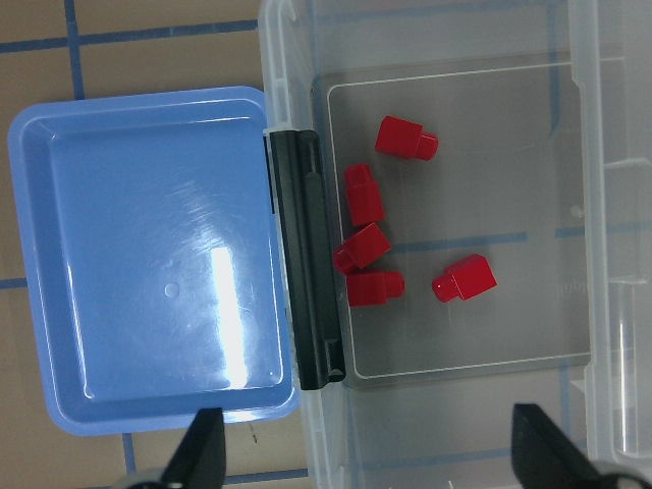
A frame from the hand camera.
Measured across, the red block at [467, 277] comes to 1.4 in.
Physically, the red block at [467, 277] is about 2.3 in in length.
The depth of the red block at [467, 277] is 18.3 in.
